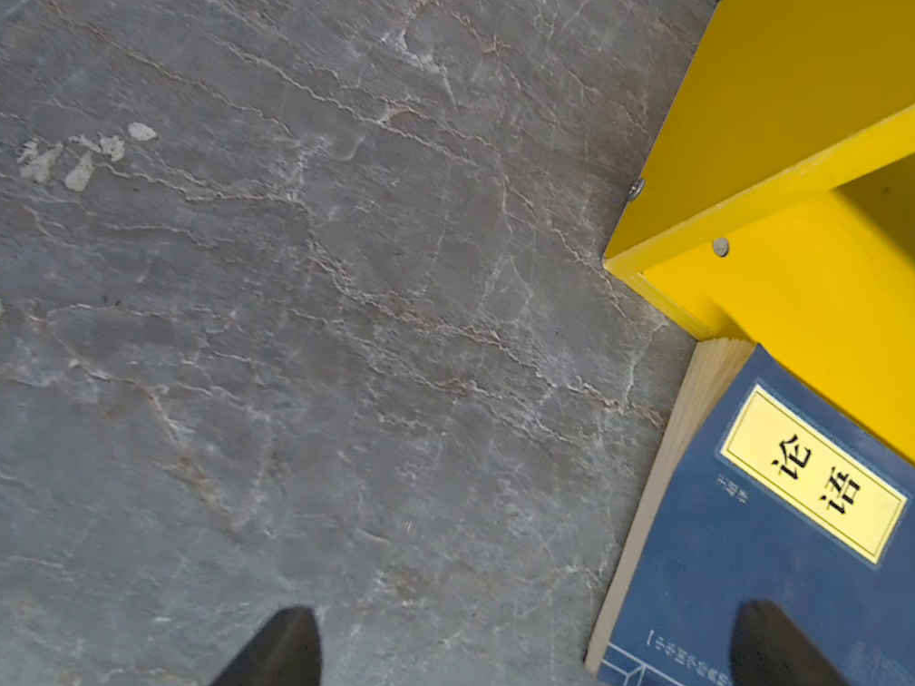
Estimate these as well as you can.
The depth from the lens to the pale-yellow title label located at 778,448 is 0.250 m.
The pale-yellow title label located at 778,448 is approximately 0.030 m in width.
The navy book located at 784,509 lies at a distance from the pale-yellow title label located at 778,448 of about 0.023 m.
